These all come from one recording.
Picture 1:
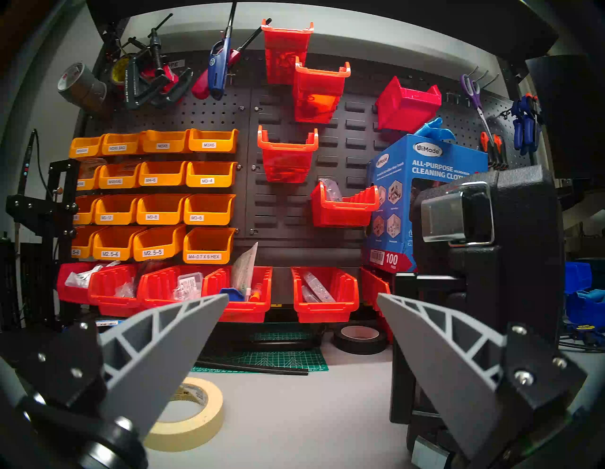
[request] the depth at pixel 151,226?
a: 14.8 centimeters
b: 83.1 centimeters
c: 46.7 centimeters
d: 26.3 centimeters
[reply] c: 46.7 centimeters
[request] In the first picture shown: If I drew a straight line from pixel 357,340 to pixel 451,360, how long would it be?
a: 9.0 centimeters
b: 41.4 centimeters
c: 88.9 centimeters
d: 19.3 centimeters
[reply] b: 41.4 centimeters
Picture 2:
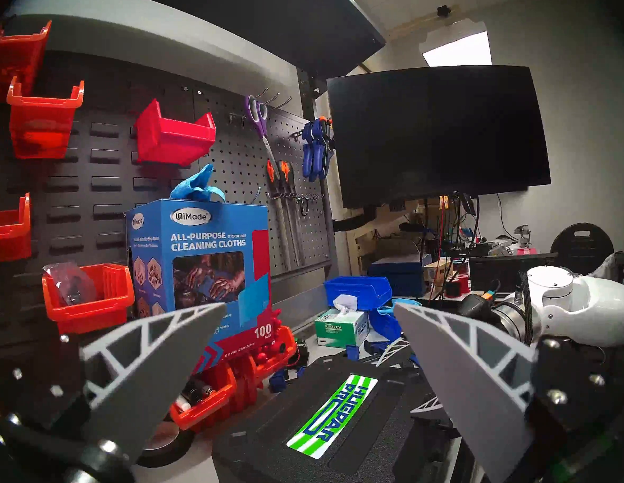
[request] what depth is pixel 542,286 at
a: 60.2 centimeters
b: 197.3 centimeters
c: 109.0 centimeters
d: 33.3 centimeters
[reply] d: 33.3 centimeters
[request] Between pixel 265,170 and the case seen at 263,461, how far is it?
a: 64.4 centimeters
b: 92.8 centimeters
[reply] a: 64.4 centimeters
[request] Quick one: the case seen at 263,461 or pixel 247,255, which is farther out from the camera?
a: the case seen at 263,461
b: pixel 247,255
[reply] b: pixel 247,255
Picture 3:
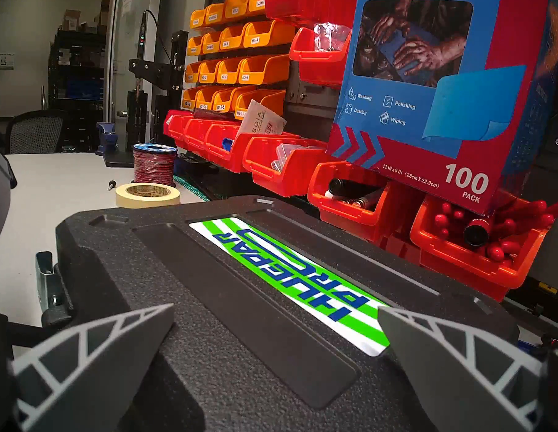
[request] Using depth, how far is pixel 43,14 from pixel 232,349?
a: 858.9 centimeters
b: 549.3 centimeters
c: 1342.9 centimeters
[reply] b: 549.3 centimeters
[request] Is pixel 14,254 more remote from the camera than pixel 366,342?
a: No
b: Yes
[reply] b: Yes
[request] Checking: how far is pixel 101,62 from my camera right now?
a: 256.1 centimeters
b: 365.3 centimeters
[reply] b: 365.3 centimeters
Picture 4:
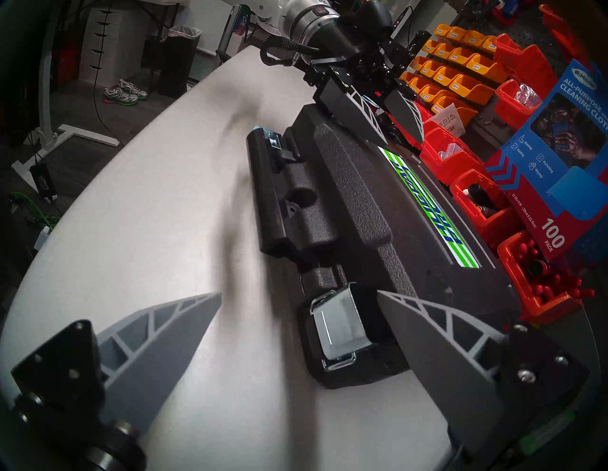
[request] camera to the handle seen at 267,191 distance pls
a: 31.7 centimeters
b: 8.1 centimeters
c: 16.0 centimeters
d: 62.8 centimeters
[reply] c: 16.0 centimeters
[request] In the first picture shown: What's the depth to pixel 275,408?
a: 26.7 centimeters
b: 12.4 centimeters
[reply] a: 26.7 centimeters
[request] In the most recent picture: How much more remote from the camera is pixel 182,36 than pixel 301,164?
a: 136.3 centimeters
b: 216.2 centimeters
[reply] a: 136.3 centimeters
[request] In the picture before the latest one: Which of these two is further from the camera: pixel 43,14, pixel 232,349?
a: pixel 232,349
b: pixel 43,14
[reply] b: pixel 43,14
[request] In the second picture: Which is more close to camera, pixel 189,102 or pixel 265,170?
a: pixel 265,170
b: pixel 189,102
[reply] b: pixel 189,102
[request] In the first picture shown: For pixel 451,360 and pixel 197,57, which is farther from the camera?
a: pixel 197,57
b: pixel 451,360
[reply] a: pixel 197,57
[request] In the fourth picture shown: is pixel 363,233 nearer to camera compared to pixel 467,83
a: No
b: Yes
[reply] b: Yes
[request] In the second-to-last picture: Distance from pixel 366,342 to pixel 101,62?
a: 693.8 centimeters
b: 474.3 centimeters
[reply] b: 474.3 centimeters
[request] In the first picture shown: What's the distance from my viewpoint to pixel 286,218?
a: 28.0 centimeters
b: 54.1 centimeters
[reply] b: 54.1 centimeters
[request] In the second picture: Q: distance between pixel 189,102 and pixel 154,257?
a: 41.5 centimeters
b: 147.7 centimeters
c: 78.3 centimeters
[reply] a: 41.5 centimeters
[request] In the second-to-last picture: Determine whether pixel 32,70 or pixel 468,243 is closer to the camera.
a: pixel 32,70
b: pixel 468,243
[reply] b: pixel 468,243
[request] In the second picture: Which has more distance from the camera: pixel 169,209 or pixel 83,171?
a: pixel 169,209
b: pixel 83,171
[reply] b: pixel 83,171
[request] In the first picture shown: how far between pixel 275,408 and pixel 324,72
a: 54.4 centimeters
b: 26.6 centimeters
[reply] a: 54.4 centimeters
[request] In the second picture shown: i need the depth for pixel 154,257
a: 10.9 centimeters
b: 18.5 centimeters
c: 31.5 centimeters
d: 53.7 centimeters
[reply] c: 31.5 centimeters
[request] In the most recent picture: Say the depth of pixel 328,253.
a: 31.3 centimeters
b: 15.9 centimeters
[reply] b: 15.9 centimeters
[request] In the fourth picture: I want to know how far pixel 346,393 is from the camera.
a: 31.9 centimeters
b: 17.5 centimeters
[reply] b: 17.5 centimeters
